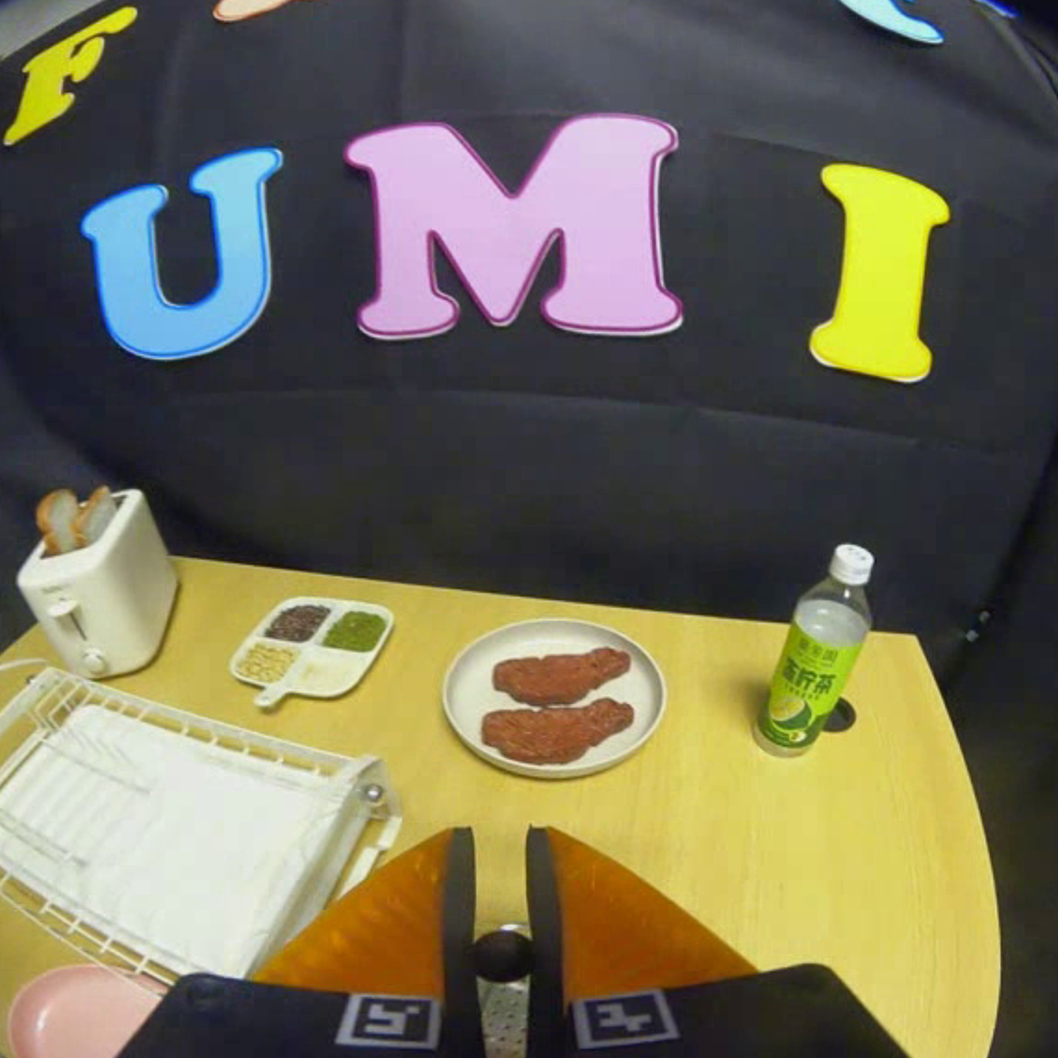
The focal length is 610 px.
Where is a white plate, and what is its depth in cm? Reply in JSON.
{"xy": [536, 636], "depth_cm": 59.3}
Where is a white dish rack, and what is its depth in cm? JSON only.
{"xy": [158, 825], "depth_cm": 40.2}
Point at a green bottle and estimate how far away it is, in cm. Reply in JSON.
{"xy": [832, 608], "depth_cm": 38.4}
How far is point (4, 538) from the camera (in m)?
0.833
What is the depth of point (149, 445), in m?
0.758
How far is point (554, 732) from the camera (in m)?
0.482
